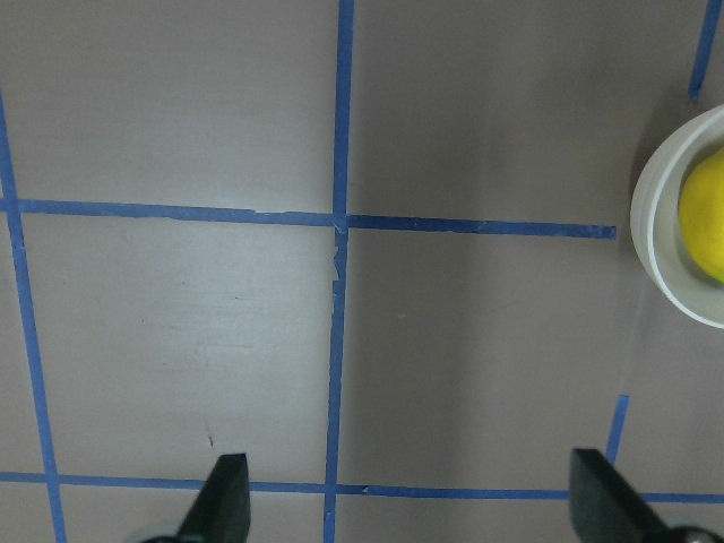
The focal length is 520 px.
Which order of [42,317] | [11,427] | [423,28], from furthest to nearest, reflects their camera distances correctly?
[11,427]
[42,317]
[423,28]

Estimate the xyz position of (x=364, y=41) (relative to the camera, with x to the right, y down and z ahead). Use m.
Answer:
(0.000, -0.155, 0.350)

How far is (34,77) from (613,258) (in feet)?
1.419

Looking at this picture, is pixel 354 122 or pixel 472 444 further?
pixel 472 444

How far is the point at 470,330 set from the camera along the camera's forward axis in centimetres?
41.4

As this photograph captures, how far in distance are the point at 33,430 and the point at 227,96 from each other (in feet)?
1.043

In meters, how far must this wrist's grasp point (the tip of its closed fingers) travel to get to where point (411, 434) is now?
0.293

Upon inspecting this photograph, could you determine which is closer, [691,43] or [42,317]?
[691,43]

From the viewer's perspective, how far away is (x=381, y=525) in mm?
468

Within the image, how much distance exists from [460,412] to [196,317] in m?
0.227

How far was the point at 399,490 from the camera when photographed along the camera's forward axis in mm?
457

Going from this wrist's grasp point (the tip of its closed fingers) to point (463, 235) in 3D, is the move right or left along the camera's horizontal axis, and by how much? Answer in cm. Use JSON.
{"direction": "right", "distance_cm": 6.1}

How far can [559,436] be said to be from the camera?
1.460 ft

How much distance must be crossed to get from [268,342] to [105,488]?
200 mm

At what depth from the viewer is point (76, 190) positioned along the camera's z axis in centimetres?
37.6

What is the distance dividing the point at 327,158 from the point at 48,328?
254mm

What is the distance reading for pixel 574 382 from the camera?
43.0 centimetres

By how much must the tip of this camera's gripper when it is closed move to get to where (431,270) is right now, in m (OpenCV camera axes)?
(0.038, -0.060, 0.238)

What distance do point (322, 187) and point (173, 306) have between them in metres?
0.148

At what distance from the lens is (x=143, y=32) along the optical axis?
0.346 m

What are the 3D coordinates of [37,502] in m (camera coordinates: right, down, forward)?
(-0.284, 0.199, 0.454)

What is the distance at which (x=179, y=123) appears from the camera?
363 millimetres

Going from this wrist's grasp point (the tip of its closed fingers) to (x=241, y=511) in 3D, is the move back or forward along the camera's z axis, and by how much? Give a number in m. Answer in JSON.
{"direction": "back", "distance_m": 0.022}

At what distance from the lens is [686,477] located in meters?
0.461

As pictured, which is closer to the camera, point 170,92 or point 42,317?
point 170,92

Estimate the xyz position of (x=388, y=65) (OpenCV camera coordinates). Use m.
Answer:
(0.016, -0.141, 0.355)

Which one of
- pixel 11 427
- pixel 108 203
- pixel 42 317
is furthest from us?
pixel 11 427
